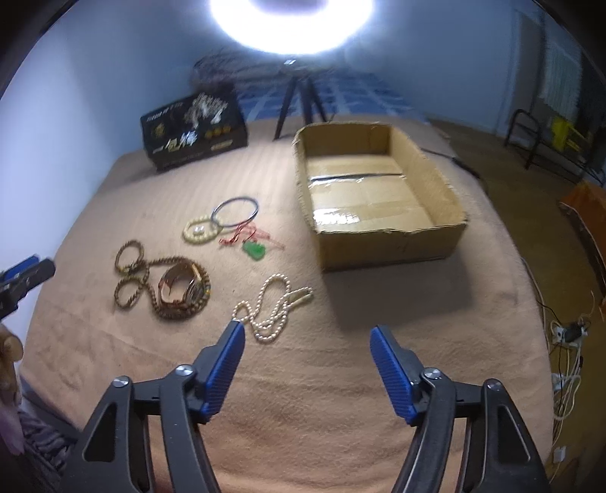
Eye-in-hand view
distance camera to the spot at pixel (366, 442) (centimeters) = 15.1
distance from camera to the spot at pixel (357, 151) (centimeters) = 38.4
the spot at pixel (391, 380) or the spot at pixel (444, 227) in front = spot at pixel (391, 380)
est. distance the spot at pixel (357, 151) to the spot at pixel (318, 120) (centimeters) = 21.6
